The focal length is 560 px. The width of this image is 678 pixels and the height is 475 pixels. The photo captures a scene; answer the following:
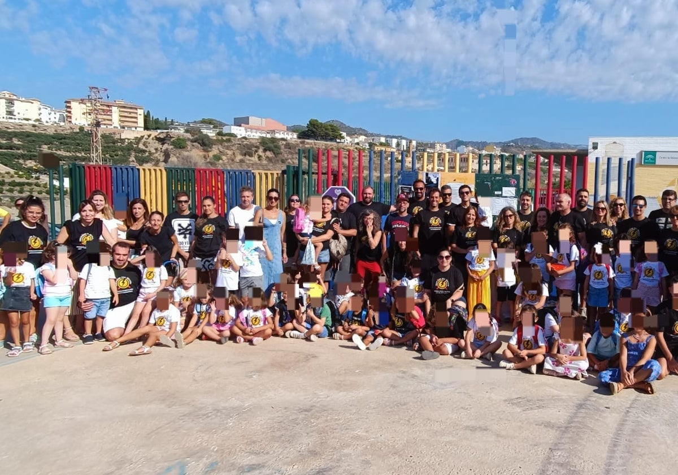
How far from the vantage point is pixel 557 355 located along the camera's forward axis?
5453 mm

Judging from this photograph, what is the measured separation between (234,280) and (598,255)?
419 cm

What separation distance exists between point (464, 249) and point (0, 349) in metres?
5.42

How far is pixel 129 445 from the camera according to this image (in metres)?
4.01

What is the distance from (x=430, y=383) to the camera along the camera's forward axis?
5.25 m

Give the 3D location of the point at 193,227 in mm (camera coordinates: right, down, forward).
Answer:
(-1863, -127, 7172)

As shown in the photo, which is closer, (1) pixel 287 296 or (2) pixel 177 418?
(2) pixel 177 418

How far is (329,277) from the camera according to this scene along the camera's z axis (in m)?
7.22

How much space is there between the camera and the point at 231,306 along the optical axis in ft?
22.0

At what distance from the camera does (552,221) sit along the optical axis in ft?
22.4

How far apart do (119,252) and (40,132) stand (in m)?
69.6

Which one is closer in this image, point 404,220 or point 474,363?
point 474,363

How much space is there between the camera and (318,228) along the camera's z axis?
7.11 meters

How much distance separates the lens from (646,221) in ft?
20.5

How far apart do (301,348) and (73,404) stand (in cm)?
247

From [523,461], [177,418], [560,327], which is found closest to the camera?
[523,461]

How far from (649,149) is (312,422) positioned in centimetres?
2741

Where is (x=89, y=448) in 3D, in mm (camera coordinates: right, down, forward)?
(-1765, 1493, 3963)

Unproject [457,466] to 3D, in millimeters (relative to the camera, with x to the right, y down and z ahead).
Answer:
(779, 1496, 3666)

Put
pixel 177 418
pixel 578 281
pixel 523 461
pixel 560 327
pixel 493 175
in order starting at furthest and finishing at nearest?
pixel 493 175
pixel 578 281
pixel 560 327
pixel 177 418
pixel 523 461

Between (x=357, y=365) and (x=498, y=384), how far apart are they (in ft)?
4.64

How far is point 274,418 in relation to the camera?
4457 mm
